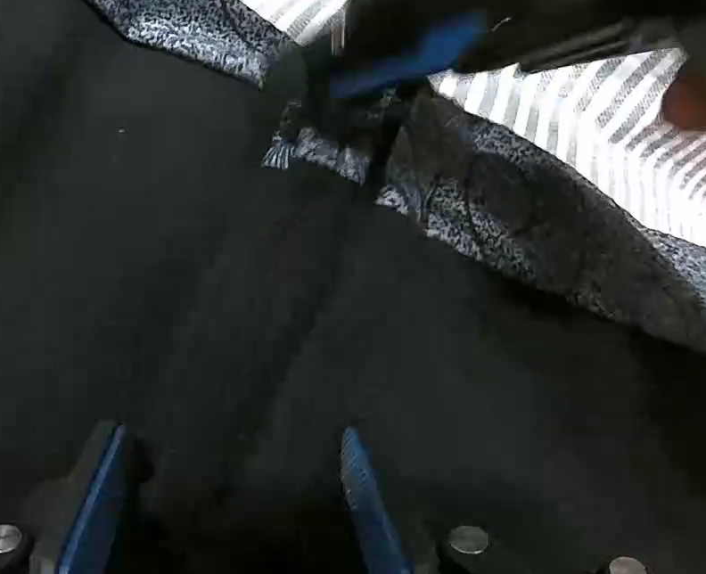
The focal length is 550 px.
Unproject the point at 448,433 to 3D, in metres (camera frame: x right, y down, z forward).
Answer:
(0.030, 0.044, 0.163)

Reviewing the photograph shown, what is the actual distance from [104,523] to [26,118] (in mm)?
118

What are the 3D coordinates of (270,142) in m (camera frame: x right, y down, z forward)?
(-0.025, -0.045, 0.165)

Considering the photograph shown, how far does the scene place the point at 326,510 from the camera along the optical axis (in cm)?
13.4

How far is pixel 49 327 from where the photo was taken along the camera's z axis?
0.127 m

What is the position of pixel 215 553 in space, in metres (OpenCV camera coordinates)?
(-0.031, 0.066, 0.122)

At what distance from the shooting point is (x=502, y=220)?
19.1 cm

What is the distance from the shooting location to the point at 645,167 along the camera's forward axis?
0.296m

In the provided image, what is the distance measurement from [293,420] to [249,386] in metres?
0.015

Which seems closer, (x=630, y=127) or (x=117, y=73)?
(x=117, y=73)

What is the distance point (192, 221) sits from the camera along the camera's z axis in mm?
148

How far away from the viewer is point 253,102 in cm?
16.9

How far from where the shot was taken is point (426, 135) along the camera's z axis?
0.596 feet

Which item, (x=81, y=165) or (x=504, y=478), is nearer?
(x=81, y=165)

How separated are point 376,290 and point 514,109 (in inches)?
5.79

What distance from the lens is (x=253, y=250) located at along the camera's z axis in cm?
15.2

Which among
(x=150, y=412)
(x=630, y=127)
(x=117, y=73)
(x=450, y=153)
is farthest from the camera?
(x=630, y=127)

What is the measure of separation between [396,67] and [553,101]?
0.195m

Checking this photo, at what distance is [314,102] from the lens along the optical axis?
0.168 m

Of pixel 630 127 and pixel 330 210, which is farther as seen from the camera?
pixel 630 127

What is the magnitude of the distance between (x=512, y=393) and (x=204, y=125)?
132 mm

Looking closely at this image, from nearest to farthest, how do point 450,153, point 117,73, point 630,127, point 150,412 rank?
1. point 150,412
2. point 117,73
3. point 450,153
4. point 630,127

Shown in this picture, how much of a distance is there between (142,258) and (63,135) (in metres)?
0.046
